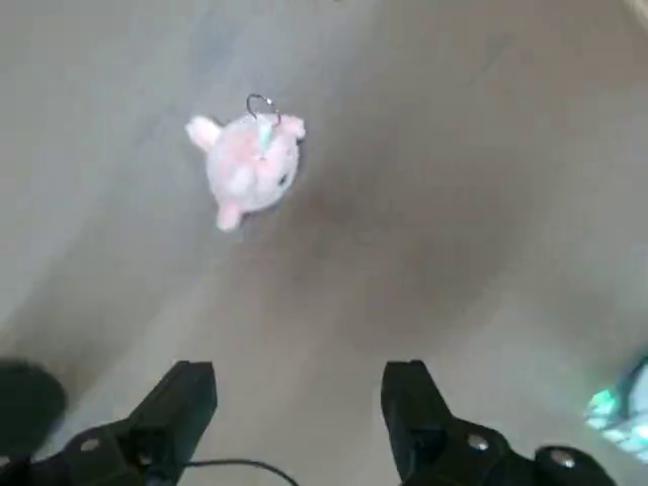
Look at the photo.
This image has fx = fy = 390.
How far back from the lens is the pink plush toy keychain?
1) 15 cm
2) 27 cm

2

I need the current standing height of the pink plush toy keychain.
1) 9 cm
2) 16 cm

1

